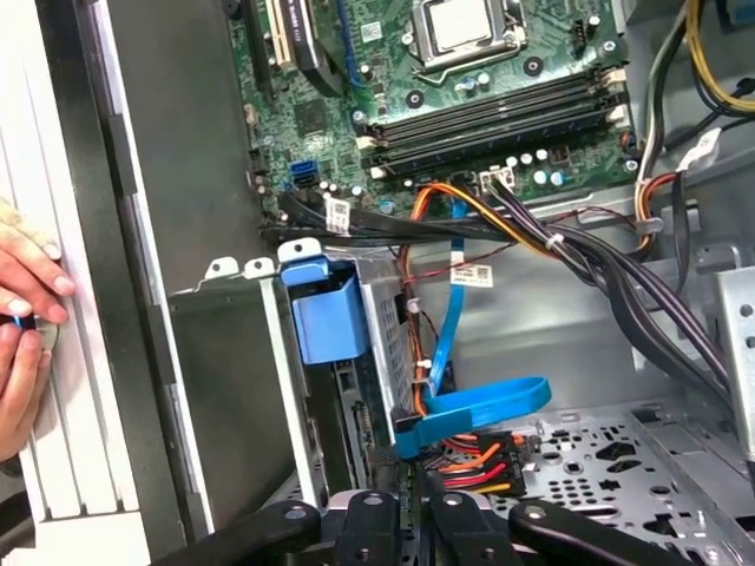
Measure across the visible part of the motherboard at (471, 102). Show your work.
True span ≈ 24.5 cm
Endpoints: (243, 111), (627, 96)
Span in the image = √((627 - 243)² + (111 - 96)²) = 384 px
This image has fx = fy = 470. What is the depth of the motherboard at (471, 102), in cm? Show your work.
Distance = focal length × true span / span in the image = 470 × 24.5 / 384 = 30.0 cm
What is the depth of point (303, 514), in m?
0.106
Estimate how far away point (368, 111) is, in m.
0.313
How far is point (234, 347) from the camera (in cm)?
26.8
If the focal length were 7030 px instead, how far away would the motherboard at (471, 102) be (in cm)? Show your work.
Distance = focal length × true span / span in the image = 7030 × 24.5 / 384 = 448.5 cm
